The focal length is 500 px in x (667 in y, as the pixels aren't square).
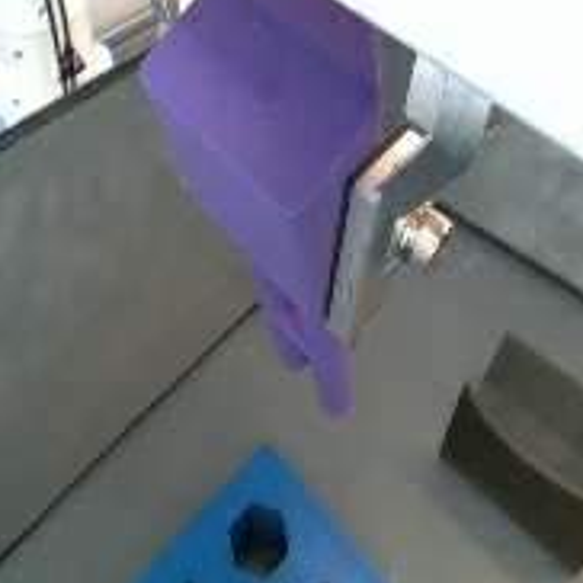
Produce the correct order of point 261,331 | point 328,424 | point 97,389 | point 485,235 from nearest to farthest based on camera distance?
point 97,389 < point 328,424 < point 261,331 < point 485,235

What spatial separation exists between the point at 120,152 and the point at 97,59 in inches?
8.59

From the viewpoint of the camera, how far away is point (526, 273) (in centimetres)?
57.6

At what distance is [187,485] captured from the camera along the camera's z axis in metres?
0.42

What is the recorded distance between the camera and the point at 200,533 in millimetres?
344

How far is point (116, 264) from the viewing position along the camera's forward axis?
44.2 cm

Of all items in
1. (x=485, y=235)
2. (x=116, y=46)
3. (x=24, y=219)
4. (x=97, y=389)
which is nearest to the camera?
(x=24, y=219)

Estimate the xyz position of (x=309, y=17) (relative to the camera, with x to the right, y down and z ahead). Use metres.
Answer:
(0.004, -0.051, 0.128)

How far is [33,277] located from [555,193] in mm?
530

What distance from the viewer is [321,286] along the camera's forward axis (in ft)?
0.47

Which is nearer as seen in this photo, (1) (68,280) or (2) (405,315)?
(1) (68,280)

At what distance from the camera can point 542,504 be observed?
388 mm

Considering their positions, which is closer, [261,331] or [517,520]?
[517,520]

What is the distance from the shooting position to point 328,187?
0.375 ft

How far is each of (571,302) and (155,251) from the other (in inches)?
17.05

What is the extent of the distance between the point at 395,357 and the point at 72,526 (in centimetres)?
32.0

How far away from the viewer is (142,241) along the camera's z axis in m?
0.46

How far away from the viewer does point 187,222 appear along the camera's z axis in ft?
1.59

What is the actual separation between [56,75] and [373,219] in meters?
0.56

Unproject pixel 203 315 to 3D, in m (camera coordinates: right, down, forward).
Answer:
(-0.087, 0.018, 0.489)

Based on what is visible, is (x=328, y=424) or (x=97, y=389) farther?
(x=328, y=424)

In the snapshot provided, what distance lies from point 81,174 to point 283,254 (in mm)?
358

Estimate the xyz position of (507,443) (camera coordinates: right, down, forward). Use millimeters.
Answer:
(162, 86, 388)
